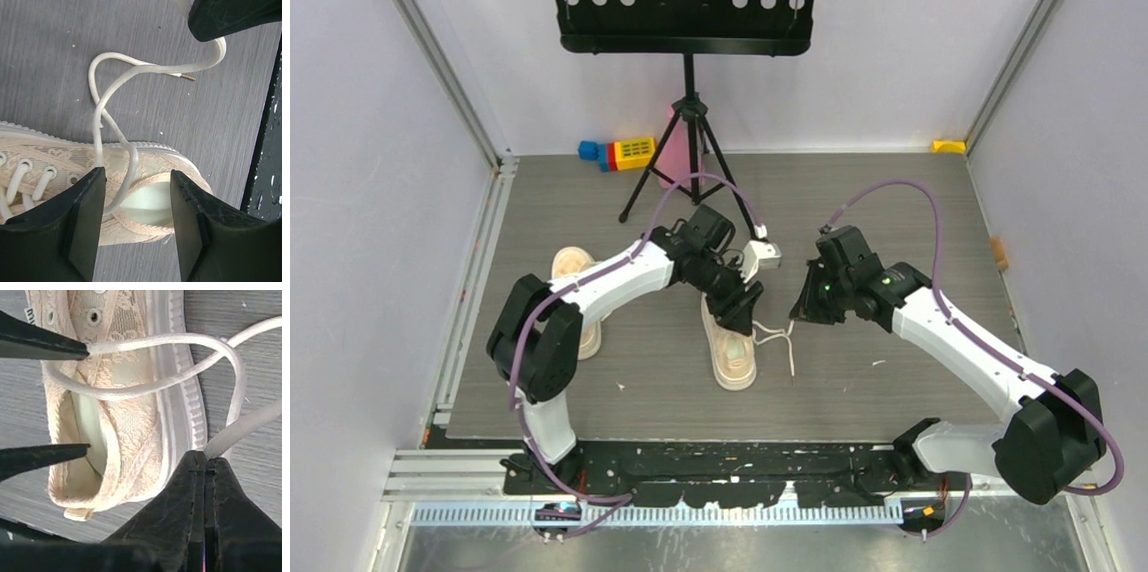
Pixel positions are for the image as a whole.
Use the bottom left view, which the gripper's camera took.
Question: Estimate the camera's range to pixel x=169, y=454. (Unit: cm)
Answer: 26.6 cm

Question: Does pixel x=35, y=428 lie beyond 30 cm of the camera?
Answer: yes

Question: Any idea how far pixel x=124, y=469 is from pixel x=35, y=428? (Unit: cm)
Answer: 16.1 cm

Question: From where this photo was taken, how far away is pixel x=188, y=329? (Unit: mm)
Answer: 276 mm

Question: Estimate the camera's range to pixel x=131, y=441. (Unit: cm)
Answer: 24.4 cm

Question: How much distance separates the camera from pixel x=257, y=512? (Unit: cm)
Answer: 9.2 cm

